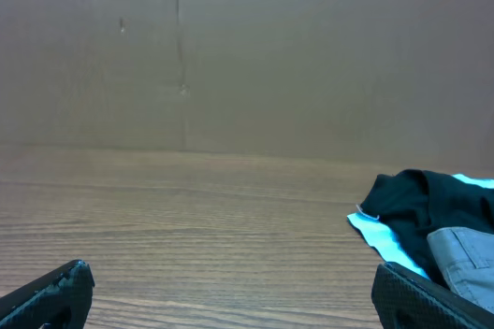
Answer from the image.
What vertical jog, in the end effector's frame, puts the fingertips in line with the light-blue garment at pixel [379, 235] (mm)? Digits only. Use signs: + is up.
-178
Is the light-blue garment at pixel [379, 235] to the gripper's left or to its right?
right
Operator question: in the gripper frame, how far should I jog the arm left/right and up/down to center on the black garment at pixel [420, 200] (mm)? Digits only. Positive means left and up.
[-248, -135]
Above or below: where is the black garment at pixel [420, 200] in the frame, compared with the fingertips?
above
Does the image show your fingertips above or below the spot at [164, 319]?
above
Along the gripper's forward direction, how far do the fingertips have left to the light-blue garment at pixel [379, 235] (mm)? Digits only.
257
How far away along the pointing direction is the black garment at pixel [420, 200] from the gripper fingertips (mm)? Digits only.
275
